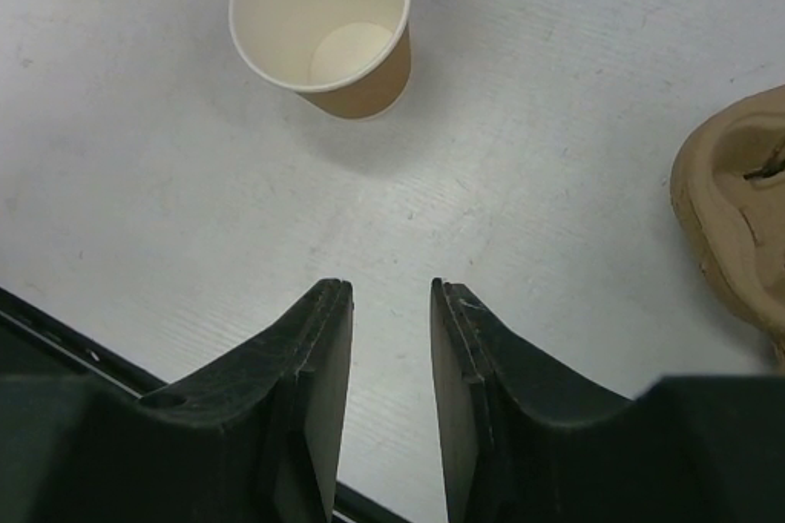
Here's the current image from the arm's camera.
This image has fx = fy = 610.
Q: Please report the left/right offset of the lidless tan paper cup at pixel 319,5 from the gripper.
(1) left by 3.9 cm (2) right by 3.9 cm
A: (1)
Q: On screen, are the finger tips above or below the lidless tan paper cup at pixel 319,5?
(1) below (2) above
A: (1)
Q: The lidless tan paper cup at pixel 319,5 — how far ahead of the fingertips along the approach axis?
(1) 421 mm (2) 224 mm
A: (2)
